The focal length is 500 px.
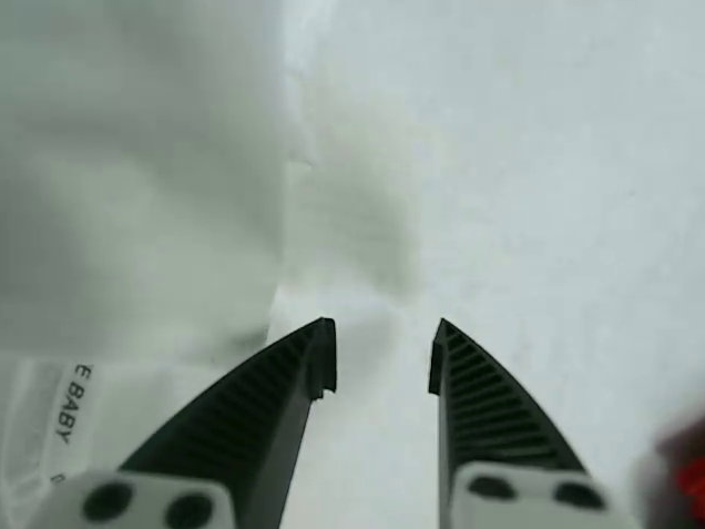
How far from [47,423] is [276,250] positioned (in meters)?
0.092

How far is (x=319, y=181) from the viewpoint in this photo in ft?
0.419

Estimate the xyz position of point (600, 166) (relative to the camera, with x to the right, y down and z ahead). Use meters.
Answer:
(0.061, -0.024, 0.124)

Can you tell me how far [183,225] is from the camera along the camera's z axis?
0.134 m

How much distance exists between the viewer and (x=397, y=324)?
14.2cm

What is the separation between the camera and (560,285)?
0.448ft

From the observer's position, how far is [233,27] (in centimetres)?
11.4

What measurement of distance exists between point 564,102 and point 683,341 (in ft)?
0.251

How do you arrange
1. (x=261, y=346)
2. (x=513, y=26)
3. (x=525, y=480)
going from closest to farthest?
(x=525, y=480) → (x=513, y=26) → (x=261, y=346)

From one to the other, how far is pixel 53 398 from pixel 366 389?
0.095 m

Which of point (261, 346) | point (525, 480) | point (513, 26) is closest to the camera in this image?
point (525, 480)

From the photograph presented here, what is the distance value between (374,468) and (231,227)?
0.089 m

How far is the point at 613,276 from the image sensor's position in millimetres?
135

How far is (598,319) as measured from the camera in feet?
0.460

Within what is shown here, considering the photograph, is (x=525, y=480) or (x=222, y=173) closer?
(x=525, y=480)

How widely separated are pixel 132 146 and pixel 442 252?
84mm

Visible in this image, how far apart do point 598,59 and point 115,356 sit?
15.0 cm

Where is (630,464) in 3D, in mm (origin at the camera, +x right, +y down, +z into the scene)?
(86, 62, 159)

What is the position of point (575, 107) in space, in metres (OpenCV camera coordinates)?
(0.052, -0.037, 0.119)

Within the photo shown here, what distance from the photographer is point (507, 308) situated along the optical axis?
0.458ft

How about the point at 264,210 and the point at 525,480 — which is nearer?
the point at 525,480

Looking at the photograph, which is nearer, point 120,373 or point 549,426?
point 549,426

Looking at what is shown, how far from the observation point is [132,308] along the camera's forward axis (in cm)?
14.3
